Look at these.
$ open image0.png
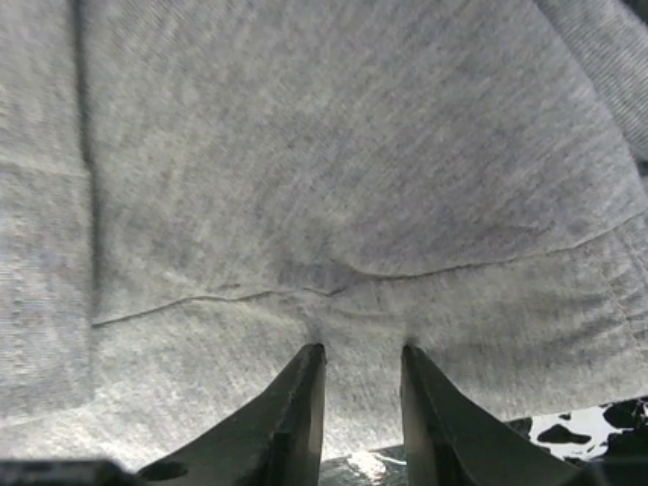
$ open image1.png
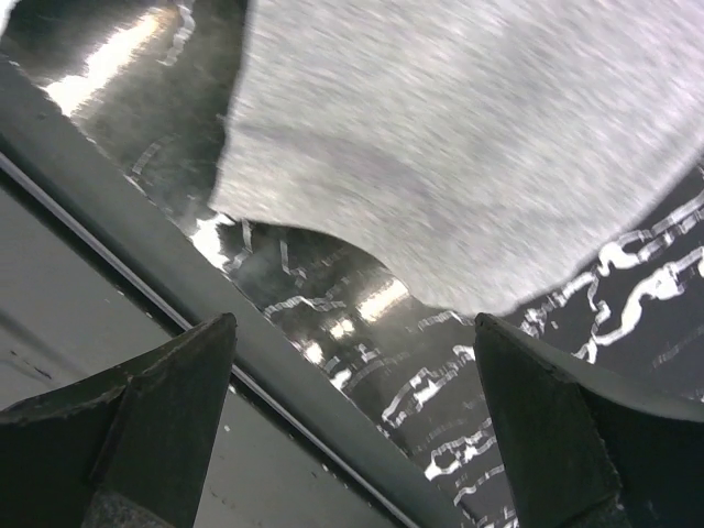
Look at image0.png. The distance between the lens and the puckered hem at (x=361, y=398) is 16.4 centimeters.
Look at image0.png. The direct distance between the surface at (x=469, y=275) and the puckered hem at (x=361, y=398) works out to 4.9 centimeters.
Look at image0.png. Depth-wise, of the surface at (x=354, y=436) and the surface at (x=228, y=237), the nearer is the surface at (x=228, y=237).
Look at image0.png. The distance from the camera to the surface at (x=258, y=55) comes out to 11.7 centimeters.
